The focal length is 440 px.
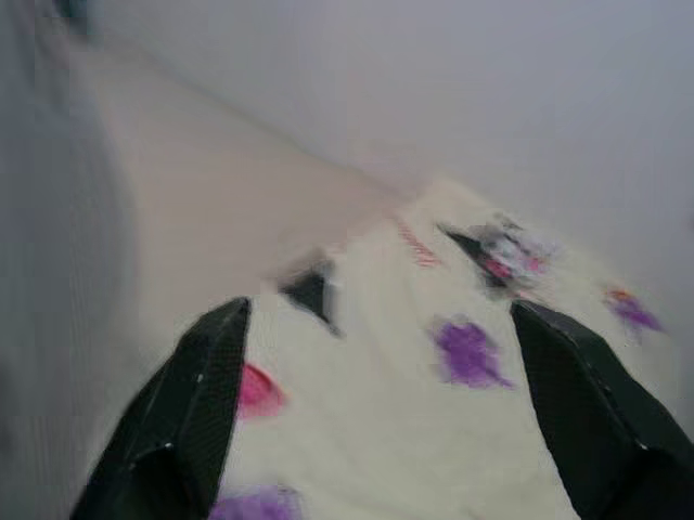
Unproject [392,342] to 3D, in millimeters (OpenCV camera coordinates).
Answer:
(63, 121, 600)

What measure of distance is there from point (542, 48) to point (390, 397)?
706mm

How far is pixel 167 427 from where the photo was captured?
68 millimetres

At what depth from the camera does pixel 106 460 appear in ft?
0.210

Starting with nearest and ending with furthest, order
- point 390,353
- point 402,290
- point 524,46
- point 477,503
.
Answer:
point 477,503, point 390,353, point 402,290, point 524,46

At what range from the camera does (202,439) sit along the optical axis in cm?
7.5

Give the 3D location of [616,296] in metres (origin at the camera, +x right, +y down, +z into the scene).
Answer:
(0.531, 0.082, 0.857)

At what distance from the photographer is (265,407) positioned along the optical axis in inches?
18.16

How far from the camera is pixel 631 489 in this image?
68mm

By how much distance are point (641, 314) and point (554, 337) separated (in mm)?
914

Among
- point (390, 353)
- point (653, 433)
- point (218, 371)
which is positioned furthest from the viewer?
point (390, 353)

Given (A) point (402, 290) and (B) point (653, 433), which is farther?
(A) point (402, 290)

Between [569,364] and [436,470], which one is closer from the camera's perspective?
[569,364]

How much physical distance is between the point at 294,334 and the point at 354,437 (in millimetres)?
155

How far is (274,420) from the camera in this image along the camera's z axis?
0.453 meters

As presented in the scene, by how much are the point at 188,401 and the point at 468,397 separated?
53.5cm

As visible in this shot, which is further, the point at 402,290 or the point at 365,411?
the point at 402,290

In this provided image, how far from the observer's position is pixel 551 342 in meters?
0.091

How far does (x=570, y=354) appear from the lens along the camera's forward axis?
83mm

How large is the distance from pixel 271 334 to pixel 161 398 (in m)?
0.489

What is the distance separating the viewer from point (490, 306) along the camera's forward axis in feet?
2.428

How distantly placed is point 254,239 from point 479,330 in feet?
1.408

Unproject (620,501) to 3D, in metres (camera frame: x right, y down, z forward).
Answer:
(0.044, 0.040, 0.070)
